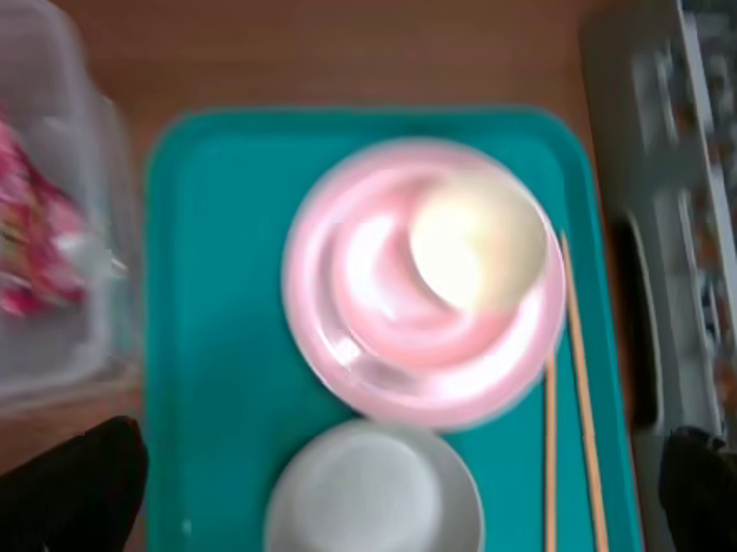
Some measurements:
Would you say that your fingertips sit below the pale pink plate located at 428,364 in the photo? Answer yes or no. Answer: Yes.
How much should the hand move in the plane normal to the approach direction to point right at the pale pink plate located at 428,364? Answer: Move 1.4 cm right and 12.9 cm down.
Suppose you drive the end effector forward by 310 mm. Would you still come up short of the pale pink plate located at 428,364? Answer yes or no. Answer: no
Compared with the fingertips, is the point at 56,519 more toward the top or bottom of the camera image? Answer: The point at 56,519 is closer to the bottom edge than the fingertips.
